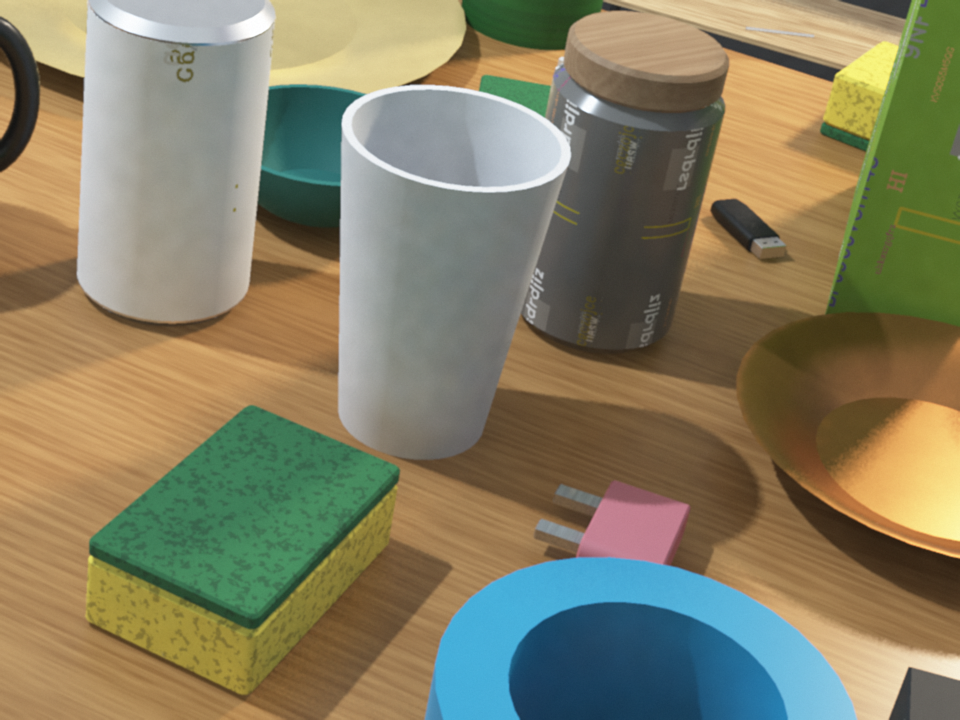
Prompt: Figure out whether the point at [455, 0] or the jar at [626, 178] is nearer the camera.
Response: the jar at [626, 178]

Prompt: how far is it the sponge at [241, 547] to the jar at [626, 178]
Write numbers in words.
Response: twenty-two centimetres

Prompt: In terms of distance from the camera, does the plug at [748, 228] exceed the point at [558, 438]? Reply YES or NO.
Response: YES

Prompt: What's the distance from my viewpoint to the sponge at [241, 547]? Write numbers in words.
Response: fifty-three centimetres

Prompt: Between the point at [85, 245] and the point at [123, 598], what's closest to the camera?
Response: the point at [123, 598]

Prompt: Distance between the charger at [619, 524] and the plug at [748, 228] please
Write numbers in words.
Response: twenty-five centimetres

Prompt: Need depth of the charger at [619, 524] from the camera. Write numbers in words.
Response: sixty centimetres

